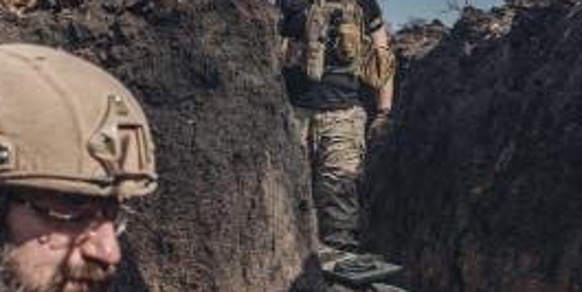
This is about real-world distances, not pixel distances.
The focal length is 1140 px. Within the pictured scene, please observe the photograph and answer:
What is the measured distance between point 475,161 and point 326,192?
3838 mm

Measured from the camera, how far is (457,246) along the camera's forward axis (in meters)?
11.8

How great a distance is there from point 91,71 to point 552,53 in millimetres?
9357

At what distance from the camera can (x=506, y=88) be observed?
12542 mm

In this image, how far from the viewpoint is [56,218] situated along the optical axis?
277 cm

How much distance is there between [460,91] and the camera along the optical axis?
14.4 m

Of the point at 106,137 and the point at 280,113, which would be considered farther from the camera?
the point at 280,113

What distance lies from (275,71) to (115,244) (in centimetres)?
501

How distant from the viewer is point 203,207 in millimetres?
6829

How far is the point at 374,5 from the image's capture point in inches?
352

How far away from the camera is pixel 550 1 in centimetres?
1289

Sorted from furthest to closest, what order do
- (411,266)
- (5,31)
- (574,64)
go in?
1. (411,266)
2. (574,64)
3. (5,31)

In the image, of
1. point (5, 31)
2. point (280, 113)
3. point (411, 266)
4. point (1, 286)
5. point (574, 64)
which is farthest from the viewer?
point (411, 266)

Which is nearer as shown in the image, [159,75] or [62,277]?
[62,277]

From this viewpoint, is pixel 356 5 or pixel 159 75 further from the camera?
pixel 356 5

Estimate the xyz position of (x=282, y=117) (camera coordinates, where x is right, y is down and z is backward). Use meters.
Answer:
(-0.06, -0.19, -7.64)

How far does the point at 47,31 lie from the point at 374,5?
306 centimetres

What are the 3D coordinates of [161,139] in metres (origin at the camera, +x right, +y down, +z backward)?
(-0.78, -0.04, -6.83)

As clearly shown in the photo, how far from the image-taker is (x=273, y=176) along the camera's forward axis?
7321mm

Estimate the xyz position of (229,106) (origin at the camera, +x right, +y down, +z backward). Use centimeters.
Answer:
(-39, -25, -715)

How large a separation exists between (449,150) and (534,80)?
1921 mm

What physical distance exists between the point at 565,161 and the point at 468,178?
7.19 ft

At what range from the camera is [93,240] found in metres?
2.79
